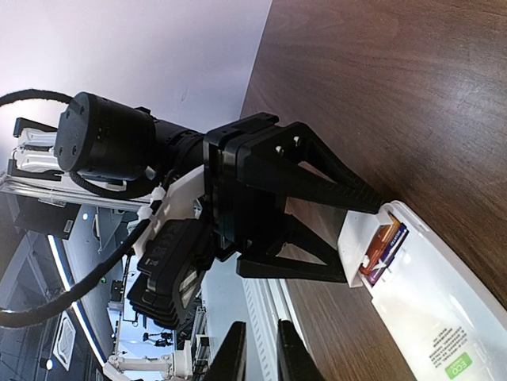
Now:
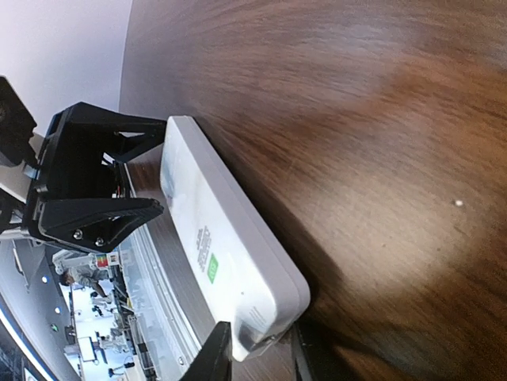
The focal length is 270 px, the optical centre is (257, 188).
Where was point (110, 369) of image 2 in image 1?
[146, 333]
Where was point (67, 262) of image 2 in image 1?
hidden
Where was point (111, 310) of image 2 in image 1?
hidden
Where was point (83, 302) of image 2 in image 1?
hidden
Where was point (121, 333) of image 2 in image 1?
hidden
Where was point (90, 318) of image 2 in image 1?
hidden
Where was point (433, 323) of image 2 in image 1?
on the gripper
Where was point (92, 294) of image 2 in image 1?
hidden
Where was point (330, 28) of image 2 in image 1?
out of view
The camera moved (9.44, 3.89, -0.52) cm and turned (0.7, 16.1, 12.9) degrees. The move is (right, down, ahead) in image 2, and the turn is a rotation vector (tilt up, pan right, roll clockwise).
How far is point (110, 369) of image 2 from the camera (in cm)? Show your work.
In image 1: (146, 333)
Lens distortion: too large to triangulate
Estimated depth ~ 260.6 cm
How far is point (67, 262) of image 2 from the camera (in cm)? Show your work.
In image 1: hidden, so can't triangulate
Estimated depth ~ 113.2 cm
